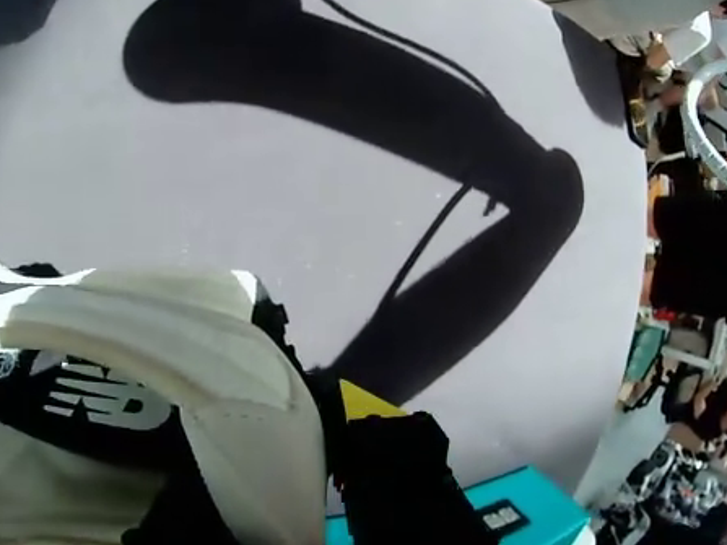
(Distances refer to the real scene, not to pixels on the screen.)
Pixel (x=326, y=331) and pixel (x=480, y=56) sit about 31.2 cm from each other.
Straight-line distance, pixel (x=52, y=104) to pixel (x=443, y=374): 43.7 cm.
Taking pixel (x=326, y=331) as the reference, pixel (x=443, y=374) is farther away by 4.5 cm.
Between pixel (x=52, y=104) and pixel (x=480, y=56), the lens is nearest to pixel (x=52, y=104).
Pixel (x=33, y=225) lies at a distance from pixel (x=300, y=74) of about 26.0 cm.
Seen from the camera, pixel (x=33, y=225) lies at a depth of 18.3 cm.
Along the camera's viewing axis, pixel (x=329, y=521) is 30.2 cm out.
The distance between the lens and pixel (x=300, y=74) is 24.1 cm.
